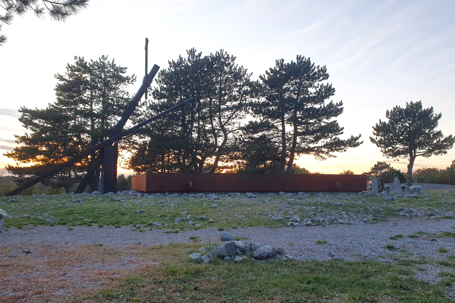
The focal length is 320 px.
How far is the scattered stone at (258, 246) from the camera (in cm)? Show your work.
Opposite edges: (252, 250), (264, 244)
Physical size ~ 24.2 cm
Size in the image = sqrt((264 - 252)**2 + (250 - 244)**2) = 13 px
Distance = focal length * physical size / size in the image = 320 * 24.2 / 13 = 595.7 cm
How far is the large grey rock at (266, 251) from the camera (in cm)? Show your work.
Opposite edges: (252, 255), (276, 249)
Physical size ~ 39.6 cm
Size in the image = sqrt((276 - 252)**2 + (255 - 249)**2) = 25 px
Distance = focal length * physical size / size in the image = 320 * 39.6 / 25 = 506.9 cm
